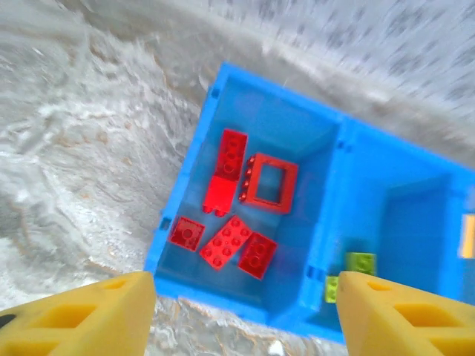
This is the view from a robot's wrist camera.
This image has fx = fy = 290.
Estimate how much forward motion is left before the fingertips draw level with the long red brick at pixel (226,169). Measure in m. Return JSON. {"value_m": 0.270}
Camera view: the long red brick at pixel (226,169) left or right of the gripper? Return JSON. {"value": "left"}
